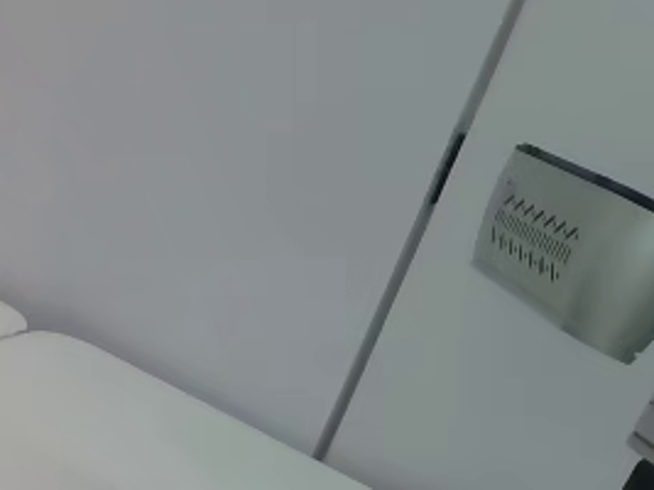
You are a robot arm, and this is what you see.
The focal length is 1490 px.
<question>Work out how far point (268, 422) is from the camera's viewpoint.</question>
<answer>86.4cm</answer>
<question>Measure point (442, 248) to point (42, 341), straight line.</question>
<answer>23.4cm</answer>
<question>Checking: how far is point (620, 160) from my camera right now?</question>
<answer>79.1cm</answer>
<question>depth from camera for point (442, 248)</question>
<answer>82.6cm</answer>
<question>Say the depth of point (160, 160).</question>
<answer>87.2cm</answer>
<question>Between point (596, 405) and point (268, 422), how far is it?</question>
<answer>19.1cm</answer>
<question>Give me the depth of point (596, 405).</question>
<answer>80.8cm</answer>
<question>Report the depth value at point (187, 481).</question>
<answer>74.8cm</answer>
